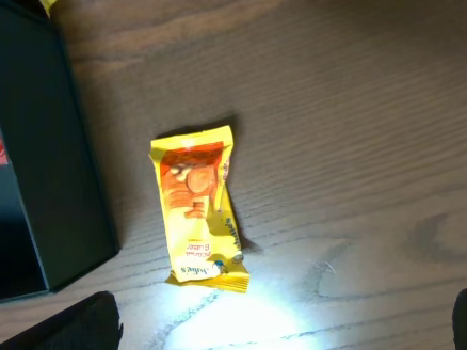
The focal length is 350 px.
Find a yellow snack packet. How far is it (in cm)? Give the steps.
Position in the image: (190, 156)
Edges: (190, 134), (208, 286)
Span in the image = √((208 - 190)² + (286 - 134)²) = 153 px
Real span ≈ 11.1 cm
Depth = focal length · real span / span in the image = 350 · 11.1 / 153 = 25.4 cm
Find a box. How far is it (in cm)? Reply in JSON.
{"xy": [19, 243], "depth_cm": 28.0}
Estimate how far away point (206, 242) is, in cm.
24.3
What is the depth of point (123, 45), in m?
0.259
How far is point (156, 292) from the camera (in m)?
0.284
